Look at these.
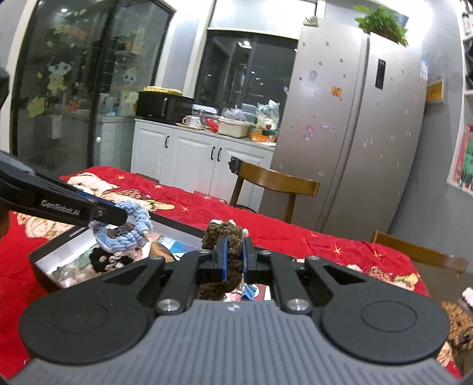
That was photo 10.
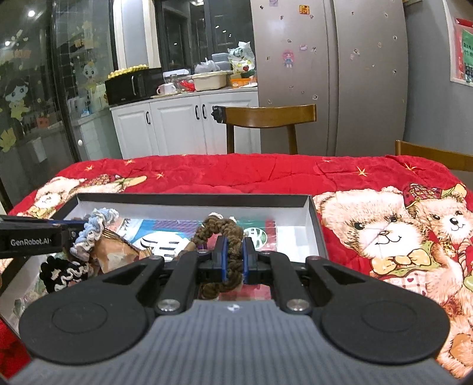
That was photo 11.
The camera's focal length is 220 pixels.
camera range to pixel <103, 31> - 4.9 feet
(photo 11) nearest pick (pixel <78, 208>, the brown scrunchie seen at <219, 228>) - The brown scrunchie seen at <219, 228>
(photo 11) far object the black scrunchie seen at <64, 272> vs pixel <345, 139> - Pixel <345, 139>
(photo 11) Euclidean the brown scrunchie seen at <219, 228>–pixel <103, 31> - 8.1 feet
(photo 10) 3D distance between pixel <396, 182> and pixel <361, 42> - 3.0 feet
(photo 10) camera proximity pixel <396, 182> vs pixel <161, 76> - Pixel <396, 182>
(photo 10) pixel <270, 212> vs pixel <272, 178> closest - Pixel <272, 178>
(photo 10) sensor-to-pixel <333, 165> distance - 4.0 feet
